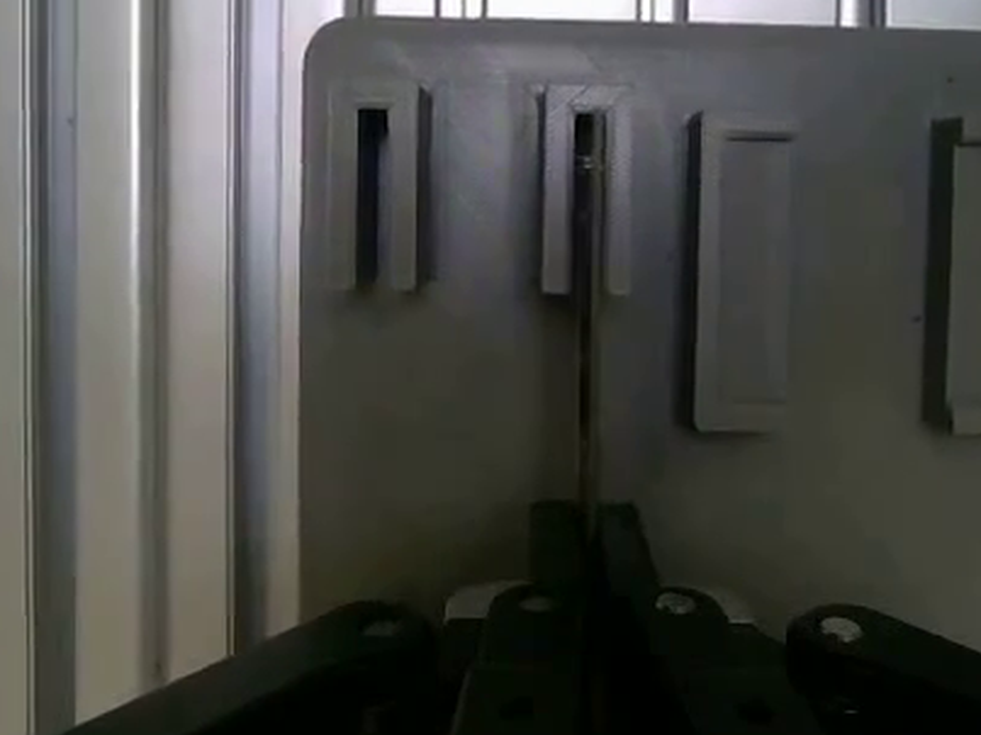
Question: How broad is the grey holder block at (743, 237)? Reply in plain English.
Answer: Around 18 mm, I'd say.

Question: length the grey holder block at (743, 237) please
Reply in plain English.
Answer: Roughly 58 mm at its longest.

Question: Say how far the grey holder plate at (899, 390) is from the grey holder block at (743, 237). Reply in plain English.
Answer: 45 mm

